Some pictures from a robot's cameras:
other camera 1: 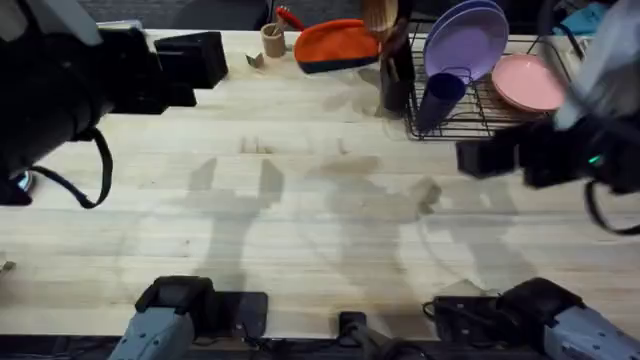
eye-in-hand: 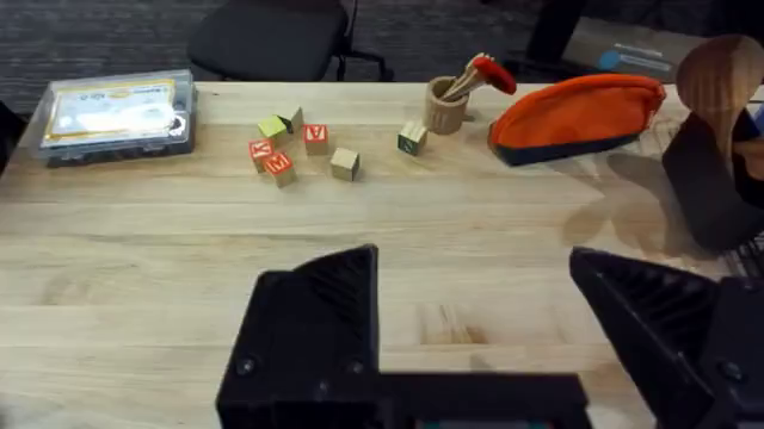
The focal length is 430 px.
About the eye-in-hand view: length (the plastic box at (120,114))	235 mm
